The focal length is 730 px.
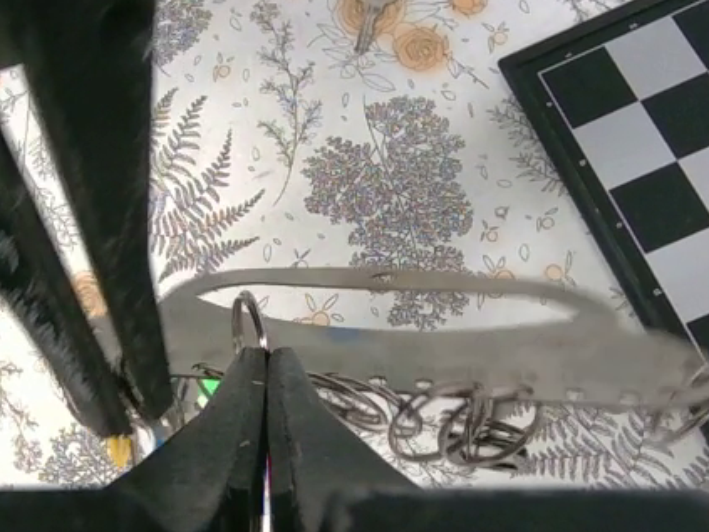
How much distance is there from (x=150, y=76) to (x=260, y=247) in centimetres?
29.7

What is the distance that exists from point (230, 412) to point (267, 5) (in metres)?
0.38

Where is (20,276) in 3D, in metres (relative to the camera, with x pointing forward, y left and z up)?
(0.107, 0.052, -0.002)

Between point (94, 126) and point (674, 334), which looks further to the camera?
point (674, 334)

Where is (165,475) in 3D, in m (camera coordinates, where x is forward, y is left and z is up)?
(0.079, 0.021, -0.023)

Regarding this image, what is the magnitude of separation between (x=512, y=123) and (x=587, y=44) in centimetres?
5.3

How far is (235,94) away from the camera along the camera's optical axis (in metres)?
0.42

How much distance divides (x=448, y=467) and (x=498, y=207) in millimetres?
136

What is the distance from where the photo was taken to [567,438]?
35.6cm

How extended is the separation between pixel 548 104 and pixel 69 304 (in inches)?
12.36

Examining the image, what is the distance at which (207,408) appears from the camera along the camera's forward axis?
104 millimetres

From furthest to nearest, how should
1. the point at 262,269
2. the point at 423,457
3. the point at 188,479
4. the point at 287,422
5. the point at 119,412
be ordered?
1. the point at 262,269
2. the point at 423,457
3. the point at 119,412
4. the point at 287,422
5. the point at 188,479

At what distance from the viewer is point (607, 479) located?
350mm

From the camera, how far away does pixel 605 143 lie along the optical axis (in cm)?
37.2

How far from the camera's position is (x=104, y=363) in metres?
0.13

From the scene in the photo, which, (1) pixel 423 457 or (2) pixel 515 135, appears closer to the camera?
(1) pixel 423 457

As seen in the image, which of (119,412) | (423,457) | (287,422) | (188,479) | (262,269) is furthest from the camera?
(262,269)

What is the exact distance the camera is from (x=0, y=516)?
0.03m

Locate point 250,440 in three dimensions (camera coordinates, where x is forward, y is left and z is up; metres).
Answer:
(0.094, 0.014, -0.023)

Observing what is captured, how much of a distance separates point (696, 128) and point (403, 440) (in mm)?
206

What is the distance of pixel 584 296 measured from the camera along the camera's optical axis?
37.4cm

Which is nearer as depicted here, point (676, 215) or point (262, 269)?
point (676, 215)

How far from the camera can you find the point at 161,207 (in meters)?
0.41
